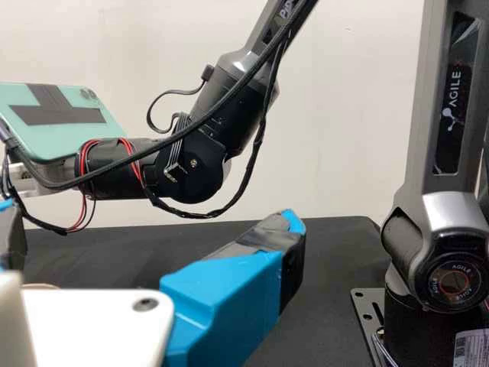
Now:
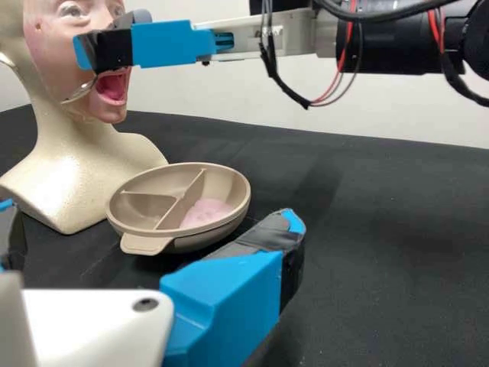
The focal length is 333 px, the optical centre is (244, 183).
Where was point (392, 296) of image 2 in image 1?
out of view
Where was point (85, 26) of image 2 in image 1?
out of view
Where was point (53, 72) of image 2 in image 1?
out of view
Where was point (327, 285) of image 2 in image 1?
out of view
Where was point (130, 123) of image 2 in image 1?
out of view
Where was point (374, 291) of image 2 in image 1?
out of view
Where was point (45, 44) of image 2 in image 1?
out of view
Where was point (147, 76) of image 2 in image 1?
out of view
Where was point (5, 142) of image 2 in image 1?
out of view
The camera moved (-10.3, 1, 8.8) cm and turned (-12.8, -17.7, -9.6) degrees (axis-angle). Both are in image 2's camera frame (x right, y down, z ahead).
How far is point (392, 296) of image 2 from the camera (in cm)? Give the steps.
Same point in image 1: out of view, so can't triangulate
Depth ≈ 31.0 cm
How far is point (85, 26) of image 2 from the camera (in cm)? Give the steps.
Same point in image 1: out of view, so can't triangulate
Depth ≈ 34.6 cm
